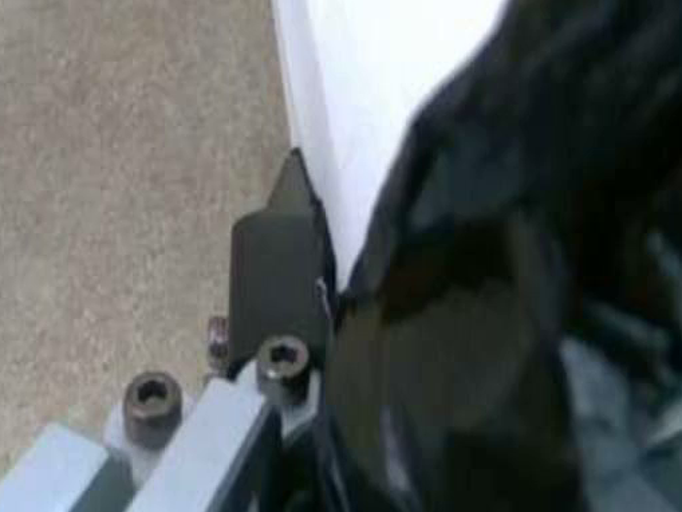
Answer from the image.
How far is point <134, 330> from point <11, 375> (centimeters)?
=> Approx. 6.1 cm
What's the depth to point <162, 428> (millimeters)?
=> Approx. 90 mm
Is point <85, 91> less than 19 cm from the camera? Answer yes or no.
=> No
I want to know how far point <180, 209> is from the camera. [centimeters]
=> Approx. 33.7 cm
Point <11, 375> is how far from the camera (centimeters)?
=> Approx. 29.8 cm
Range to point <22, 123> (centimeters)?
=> Approx. 30.1 cm
